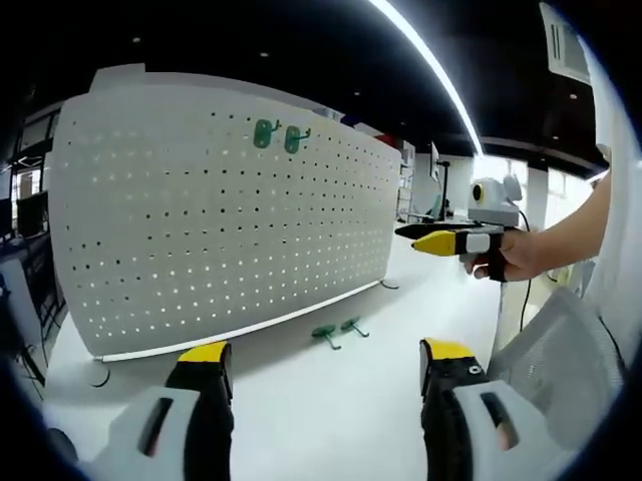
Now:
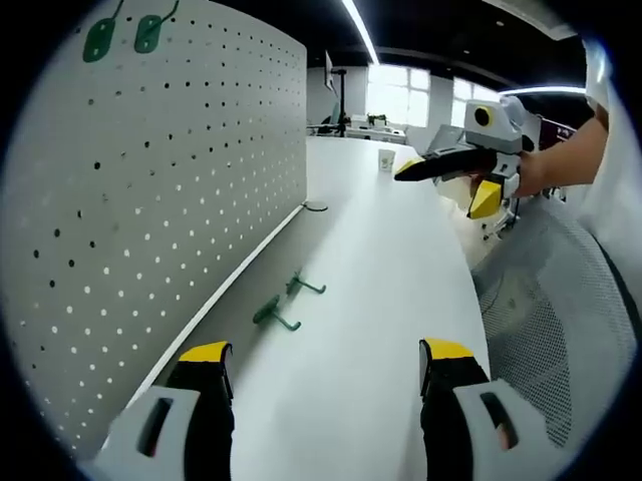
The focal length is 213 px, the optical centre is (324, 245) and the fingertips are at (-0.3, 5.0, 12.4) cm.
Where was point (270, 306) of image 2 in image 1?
[327, 330]
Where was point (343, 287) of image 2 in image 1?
[382, 338]
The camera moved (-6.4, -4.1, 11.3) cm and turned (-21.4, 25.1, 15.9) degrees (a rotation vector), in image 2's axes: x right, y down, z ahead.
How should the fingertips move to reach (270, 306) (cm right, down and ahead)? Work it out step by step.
In image 1: (327, 330)
Lens distortion: too large to triangulate
Estimated depth: about 23.6 cm
Right of the camera: about -6.3 cm
Down from the camera: about 7.2 cm
From the fingertips = (right, down, depth) - fingertips = (-6.3, 7.2, 23.6) - (-0.3, 5.0, 12.4) = (-6.0, 2.2, 11.2) cm
Is that point where the fingertips would close? no
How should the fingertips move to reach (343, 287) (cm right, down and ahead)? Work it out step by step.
In image 1: (382, 338)
Lens distortion: too large to triangulate
Estimated depth: about 28.0 cm
Right of the camera = (x - centre x) * depth / focal length = (343 - 324) * 28.0 / 213 = 2.5 cm
Down from the camera = (y - centre y) * depth / focal length = (287 - 245) * 28.0 / 213 = 5.5 cm
From the fingertips = (right, down, depth) - fingertips = (2.5, 5.5, 28.0) - (-0.3, 5.0, 12.4) = (2.8, 0.5, 15.6) cm
Is that point where the fingertips would close? no
